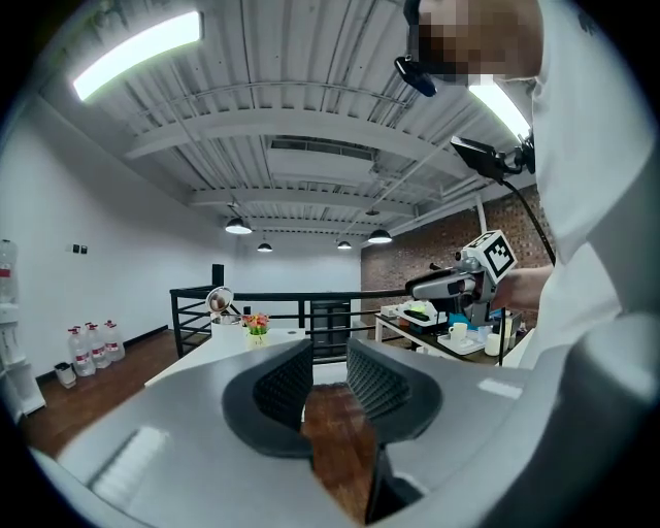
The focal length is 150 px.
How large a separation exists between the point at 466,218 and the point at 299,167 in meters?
3.26

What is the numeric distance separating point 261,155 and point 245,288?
5142mm

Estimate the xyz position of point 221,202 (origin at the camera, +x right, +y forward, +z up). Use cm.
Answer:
(-246.3, 297.6, 136.4)

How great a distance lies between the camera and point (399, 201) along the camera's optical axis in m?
3.75

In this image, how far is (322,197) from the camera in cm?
338.7

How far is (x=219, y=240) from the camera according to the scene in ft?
14.95

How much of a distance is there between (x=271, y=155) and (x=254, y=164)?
84.3cm

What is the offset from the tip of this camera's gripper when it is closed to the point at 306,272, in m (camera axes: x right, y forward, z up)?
(-0.964, 6.200, -0.357)

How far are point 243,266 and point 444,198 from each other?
6.80 metres

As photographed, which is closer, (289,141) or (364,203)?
(289,141)

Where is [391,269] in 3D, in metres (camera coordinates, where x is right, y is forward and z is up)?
(2.091, 5.107, -0.236)

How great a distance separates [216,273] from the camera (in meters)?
2.33

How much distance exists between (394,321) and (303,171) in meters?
2.33

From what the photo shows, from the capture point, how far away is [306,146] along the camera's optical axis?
175.9cm

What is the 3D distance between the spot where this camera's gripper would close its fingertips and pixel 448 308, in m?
0.26

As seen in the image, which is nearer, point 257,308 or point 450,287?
point 450,287

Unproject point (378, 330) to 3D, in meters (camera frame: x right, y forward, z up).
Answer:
(0.523, 1.549, -0.727)

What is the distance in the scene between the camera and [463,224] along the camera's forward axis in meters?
2.56

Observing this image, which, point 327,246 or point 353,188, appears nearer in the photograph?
point 353,188

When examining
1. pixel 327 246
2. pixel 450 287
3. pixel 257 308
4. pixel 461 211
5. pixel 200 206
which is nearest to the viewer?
pixel 450 287

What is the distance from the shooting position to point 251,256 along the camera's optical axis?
5889mm

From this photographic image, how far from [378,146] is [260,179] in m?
2.39

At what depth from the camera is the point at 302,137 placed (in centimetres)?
182.0

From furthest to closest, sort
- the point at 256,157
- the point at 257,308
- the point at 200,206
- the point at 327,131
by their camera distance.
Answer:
1. the point at 257,308
2. the point at 200,206
3. the point at 256,157
4. the point at 327,131

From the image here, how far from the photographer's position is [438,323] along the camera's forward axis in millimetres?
960

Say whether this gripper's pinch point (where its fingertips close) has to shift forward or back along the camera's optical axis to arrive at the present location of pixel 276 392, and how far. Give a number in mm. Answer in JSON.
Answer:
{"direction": "back", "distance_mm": 56}

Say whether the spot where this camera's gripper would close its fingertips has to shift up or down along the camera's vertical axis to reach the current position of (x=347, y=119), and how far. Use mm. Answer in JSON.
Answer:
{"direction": "up", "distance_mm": 1721}
